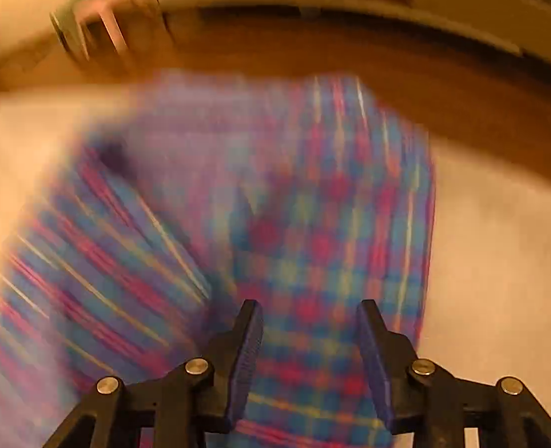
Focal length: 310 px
The spot at [479, 401] has a depth from the camera of 2.3 inches.
The estimated depth of the spot at [270, 379] from the camera is 6.8 inches.
Between the spot at [492, 216] and the spot at [543, 349], the lens is nearest to the spot at [543, 349].
The segment joining the spot at [449, 215] and the spot at [492, 188] has a length of 2.3 inches.
The camera is separated from the spot at [492, 188] by 8.4 inches.
